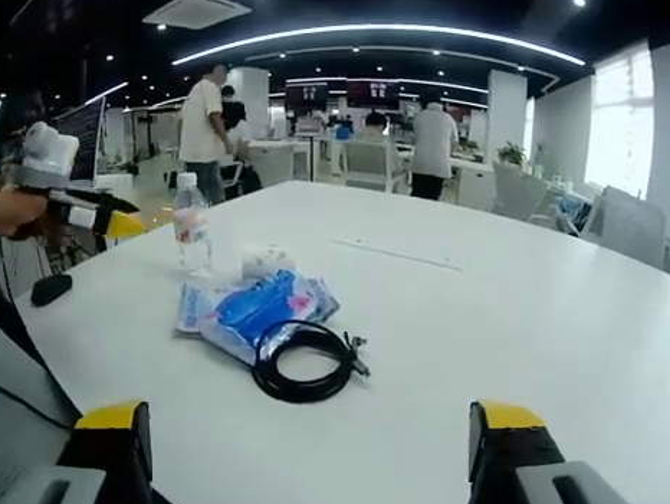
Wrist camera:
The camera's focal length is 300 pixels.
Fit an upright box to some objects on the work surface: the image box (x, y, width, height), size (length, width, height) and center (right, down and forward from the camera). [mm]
1. coiled black cable: [252, 320, 118, 85]; [116, 102, 16]; [-23, 122, 314] mm

